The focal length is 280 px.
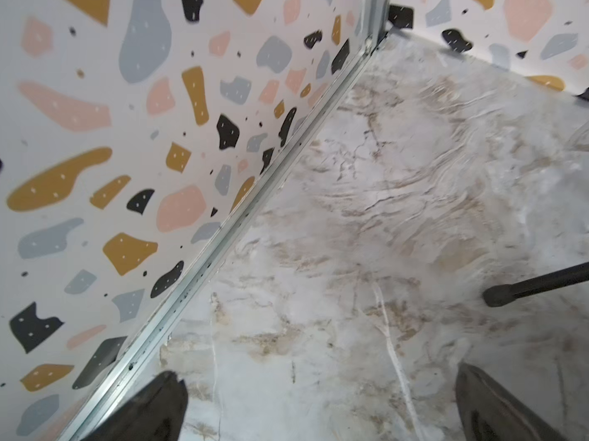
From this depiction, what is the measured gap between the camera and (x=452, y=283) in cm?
27.4

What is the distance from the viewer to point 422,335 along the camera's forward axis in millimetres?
259

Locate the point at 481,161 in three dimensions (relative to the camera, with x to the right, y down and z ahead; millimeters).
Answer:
(232, -69, 324)

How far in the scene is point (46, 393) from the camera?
0.923ft

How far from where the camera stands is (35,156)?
0.193 m

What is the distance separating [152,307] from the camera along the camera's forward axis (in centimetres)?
34.9

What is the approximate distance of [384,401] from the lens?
24.3 centimetres

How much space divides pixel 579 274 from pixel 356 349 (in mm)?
193

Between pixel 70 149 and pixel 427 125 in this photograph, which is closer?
pixel 70 149

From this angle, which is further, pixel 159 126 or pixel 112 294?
pixel 112 294

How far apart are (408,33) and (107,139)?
0.454 metres

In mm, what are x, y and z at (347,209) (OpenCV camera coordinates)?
(63, -12, 322)

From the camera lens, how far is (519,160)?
0.318 metres

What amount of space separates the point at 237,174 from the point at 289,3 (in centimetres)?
18.8

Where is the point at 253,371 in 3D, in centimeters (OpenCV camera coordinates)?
(-3.7, 13.5, 26.9)

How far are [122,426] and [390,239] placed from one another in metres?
0.275

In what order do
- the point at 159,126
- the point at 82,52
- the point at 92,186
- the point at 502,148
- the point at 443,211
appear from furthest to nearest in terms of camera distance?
1. the point at 502,148
2. the point at 443,211
3. the point at 159,126
4. the point at 92,186
5. the point at 82,52

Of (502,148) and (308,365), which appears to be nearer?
(308,365)

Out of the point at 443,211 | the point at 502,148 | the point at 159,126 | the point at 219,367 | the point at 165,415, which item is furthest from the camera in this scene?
the point at 502,148

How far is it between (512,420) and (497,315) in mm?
247

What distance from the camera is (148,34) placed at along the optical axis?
21.2 cm

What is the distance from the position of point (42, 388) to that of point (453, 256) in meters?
0.413

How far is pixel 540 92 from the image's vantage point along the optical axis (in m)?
0.353
